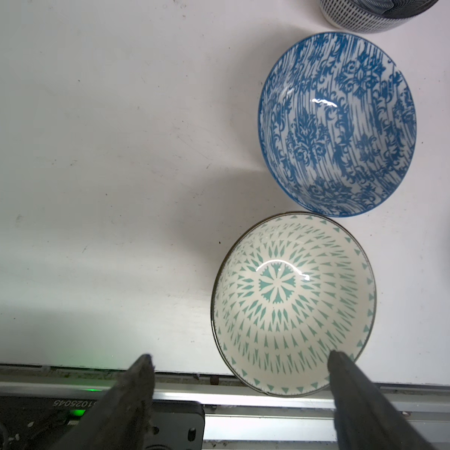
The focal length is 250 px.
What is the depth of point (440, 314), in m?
0.257
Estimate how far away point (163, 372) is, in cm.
21.6
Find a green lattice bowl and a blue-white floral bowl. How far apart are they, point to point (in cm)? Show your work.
Green lattice bowl: at (295, 293), depth ≈ 22.5 cm
Blue-white floral bowl: at (338, 117), depth ≈ 21.7 cm
Gap across the image ≈ 14.7 cm
Depth gap = 22.5 − 21.7 = 0.8 cm
Total distance = √(gap across the image² + depth gap²) = √(14.7² + 0.8²) = 14.7 cm
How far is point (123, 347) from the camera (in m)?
0.208
